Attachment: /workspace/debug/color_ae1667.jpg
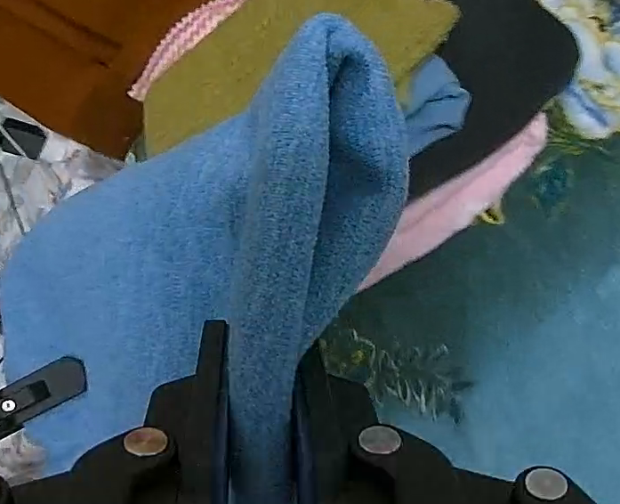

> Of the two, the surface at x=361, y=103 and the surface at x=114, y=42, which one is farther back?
the surface at x=114, y=42
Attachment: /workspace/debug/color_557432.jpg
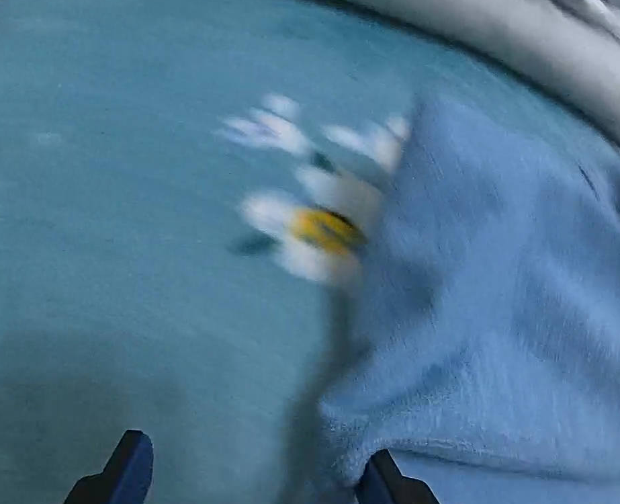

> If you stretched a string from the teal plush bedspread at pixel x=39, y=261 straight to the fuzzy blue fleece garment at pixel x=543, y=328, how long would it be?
About 0.198 meters, straight-line.
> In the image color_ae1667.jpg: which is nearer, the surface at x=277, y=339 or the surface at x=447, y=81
The surface at x=277, y=339 is the nearer one.
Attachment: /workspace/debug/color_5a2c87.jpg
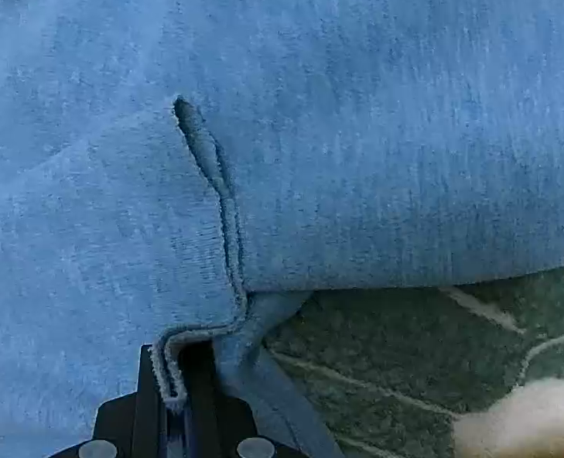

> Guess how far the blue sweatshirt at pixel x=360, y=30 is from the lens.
The depth is 0.099 meters.
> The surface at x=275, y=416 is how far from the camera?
About 0.122 meters.
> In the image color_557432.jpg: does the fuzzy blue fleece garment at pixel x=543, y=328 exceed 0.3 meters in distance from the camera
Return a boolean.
false
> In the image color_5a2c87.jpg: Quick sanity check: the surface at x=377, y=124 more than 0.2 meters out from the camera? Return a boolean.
false
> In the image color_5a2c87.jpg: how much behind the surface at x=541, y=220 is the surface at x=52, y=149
Roughly 0.038 meters farther from the camera.
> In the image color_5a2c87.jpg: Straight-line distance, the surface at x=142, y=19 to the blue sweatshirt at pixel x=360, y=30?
Roughly 0.060 meters in a straight line.
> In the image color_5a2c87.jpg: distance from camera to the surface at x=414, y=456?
Estimated at 0.123 meters.
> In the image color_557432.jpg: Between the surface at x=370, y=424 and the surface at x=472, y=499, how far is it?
0.059 meters or so.
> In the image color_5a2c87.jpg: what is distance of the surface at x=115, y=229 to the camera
It's 0.117 meters away.
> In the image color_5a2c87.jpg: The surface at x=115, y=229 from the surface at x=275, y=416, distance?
Around 0.066 meters, point to point.
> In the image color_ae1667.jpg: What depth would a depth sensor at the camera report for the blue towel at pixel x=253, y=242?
The depth is 0.099 meters.
